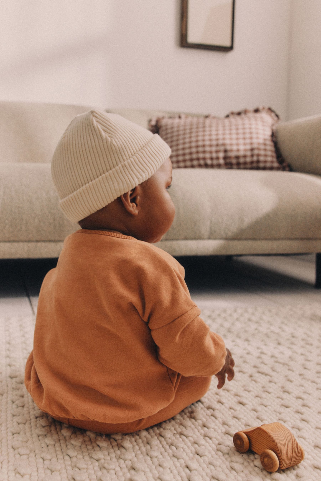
**Between the orange leggings seen at (177, 405) and the checkered pillow seen at (223, 140), how far is it?**
121.9 cm

**From the camera's point of view, is the ribbed hat brim or the checkered pillow farther away?**
the checkered pillow

**Let me know the depth of the baby.**
81.2 cm

**Please, the length of the ribbed hat brim?**
17.6 cm

